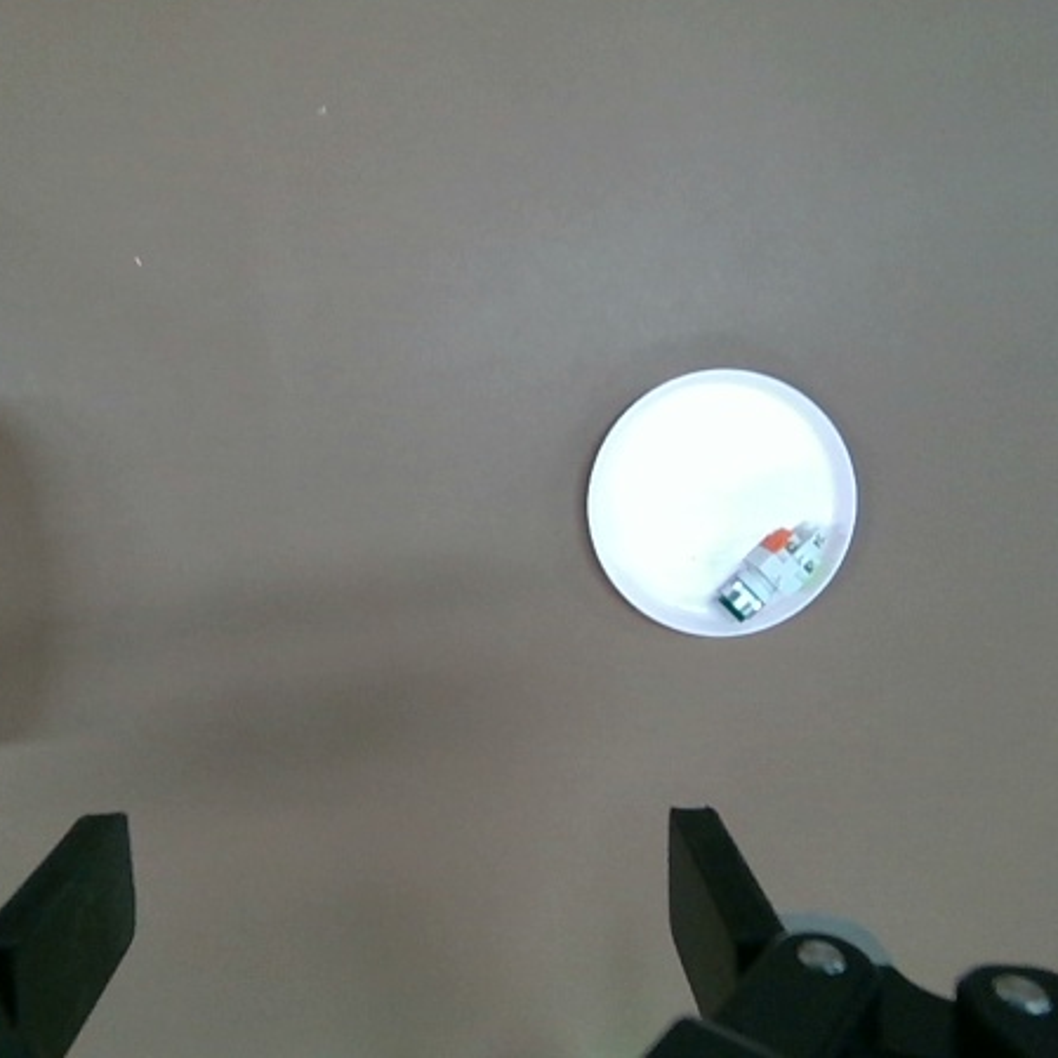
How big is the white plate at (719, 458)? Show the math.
True span ≈ 18.5 cm
Edge pixels: (587, 503), (856, 503)
Span in the image = 856 - 587 = 269 px
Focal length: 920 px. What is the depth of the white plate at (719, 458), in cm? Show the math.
Depth = focal length · true span / span in the image = 920 · 18.5 / 269 = 63.3 cm
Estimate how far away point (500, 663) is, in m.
0.662
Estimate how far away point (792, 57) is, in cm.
62.0
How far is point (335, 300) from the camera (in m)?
0.645
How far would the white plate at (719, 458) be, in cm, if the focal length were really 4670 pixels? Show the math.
Depth = focal length · true span / span in the image = 4670 · 18.5 / 269 = 321.2 cm
